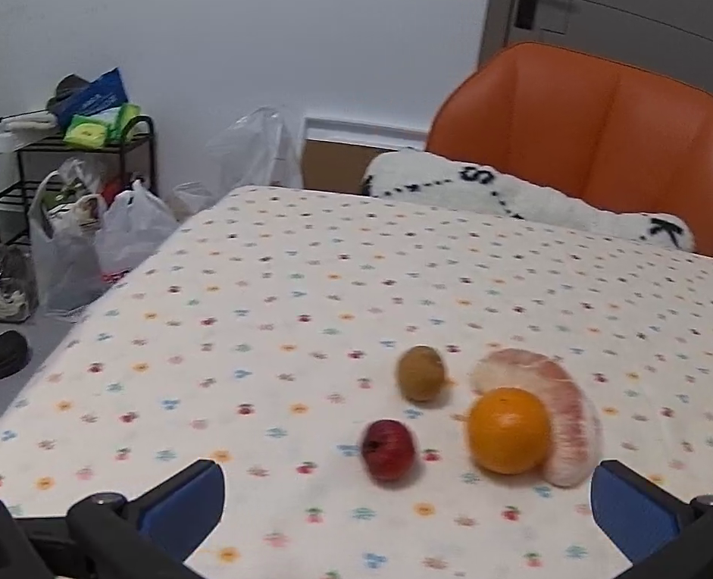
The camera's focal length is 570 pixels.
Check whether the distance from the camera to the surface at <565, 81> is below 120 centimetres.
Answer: Yes.
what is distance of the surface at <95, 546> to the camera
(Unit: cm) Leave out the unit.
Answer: 7.7
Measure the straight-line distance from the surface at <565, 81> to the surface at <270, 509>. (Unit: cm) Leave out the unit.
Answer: 79.8
